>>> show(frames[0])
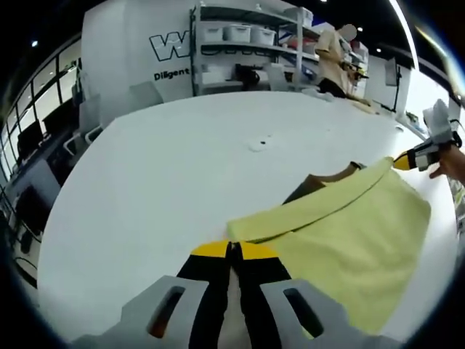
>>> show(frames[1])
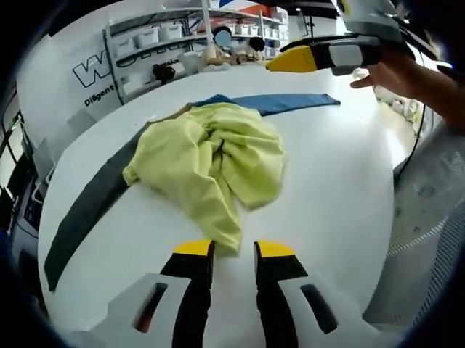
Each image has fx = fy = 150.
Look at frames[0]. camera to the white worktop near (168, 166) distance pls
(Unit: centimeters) 23.2 centimetres, roughly.
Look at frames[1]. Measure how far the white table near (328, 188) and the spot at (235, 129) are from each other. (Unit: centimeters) Estimated: 14.3 centimetres.
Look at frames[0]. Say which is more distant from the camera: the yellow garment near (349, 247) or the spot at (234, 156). The spot at (234, 156) sits farther back.
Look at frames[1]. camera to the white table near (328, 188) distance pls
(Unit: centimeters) 16.3 centimetres.
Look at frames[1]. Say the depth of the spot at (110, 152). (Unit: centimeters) It's roughly 28.8 centimetres from the lens.
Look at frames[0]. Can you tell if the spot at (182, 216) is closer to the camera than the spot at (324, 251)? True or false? false
